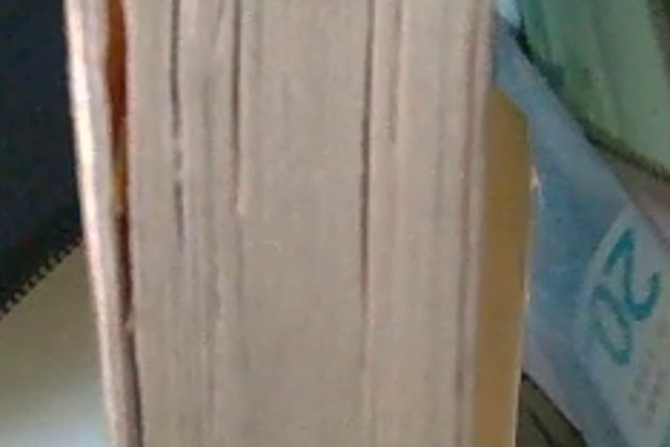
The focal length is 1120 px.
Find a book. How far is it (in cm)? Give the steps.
Location: (296, 256)
Edge pixels: (102, 372), (474, 362)
Apparent size = √((474 − 102)² + (372 − 362)²) = 372 px
Actual size ≈ 1.6 cm
Depth = focal length × actual size / apparent size = 1120 × 1.6 / 372 = 4.8 cm
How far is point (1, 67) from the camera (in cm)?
13.7
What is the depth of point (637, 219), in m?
0.292
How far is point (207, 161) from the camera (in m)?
0.047
